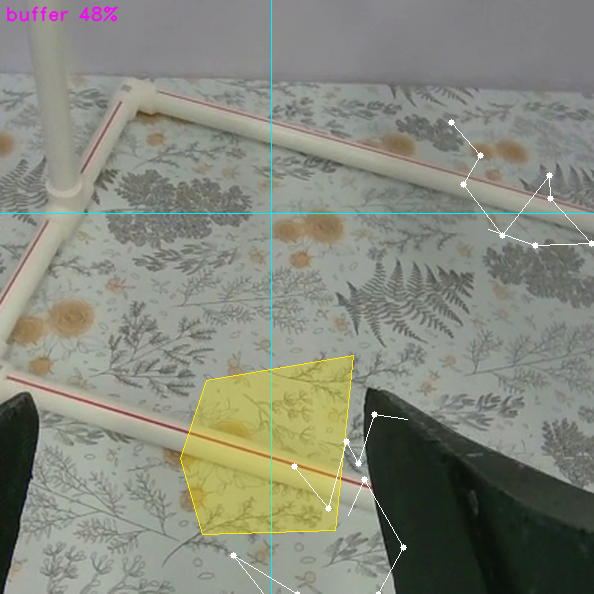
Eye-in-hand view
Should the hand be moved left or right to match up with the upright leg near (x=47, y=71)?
left
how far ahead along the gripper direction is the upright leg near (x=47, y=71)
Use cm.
approx. 35.6cm
